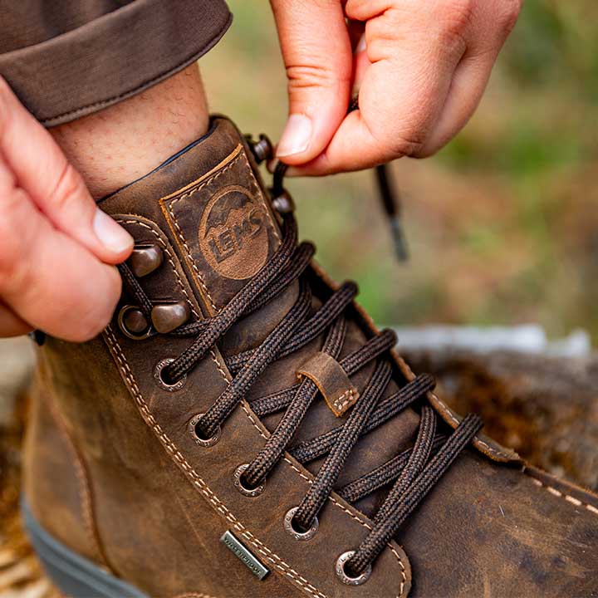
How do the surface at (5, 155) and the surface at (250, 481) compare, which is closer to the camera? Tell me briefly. Closer: the surface at (5, 155)
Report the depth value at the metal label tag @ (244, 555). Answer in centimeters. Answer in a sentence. The depth is 36.3 centimeters.
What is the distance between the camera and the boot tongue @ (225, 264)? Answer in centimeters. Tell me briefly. Looks like 35.4 centimeters.
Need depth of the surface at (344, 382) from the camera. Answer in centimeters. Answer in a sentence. That's 36.7 centimeters.
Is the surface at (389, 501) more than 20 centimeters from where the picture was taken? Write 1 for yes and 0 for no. 1
